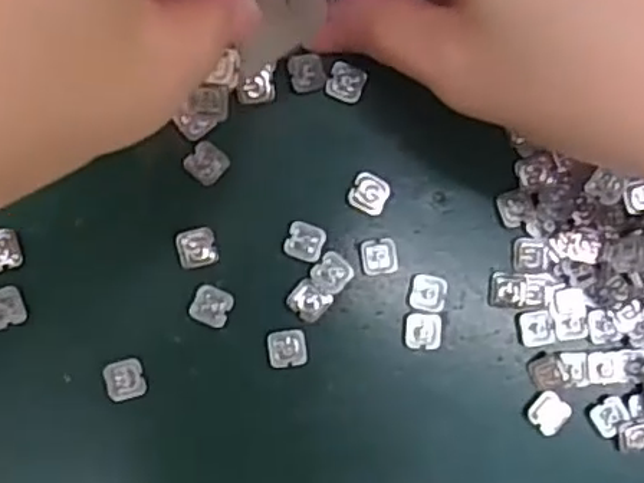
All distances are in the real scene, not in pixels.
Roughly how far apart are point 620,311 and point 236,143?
0.121 m

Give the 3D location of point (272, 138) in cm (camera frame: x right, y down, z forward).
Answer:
(-1.4, -2.9, 22.5)

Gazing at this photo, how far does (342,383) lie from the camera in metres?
0.227

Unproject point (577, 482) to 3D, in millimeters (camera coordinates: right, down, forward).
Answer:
(74, 70, 235)

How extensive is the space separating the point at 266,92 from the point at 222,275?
0.052m

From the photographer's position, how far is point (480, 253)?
0.234 meters

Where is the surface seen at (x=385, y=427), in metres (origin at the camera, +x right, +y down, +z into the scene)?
(0.018, 0.053, 0.228)

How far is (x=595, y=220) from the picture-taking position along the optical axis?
0.234 meters

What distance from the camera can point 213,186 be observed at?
0.223 meters

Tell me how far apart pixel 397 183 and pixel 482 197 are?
2.5cm

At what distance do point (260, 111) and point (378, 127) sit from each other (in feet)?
0.111

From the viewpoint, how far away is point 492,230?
23.4 centimetres

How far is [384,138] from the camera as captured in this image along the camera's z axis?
23.0 centimetres

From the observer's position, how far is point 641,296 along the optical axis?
0.234 metres

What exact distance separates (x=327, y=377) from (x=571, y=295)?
0.075m

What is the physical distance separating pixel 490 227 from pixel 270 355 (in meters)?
0.073

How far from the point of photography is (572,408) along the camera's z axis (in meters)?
0.236

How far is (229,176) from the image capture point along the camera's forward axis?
223 millimetres
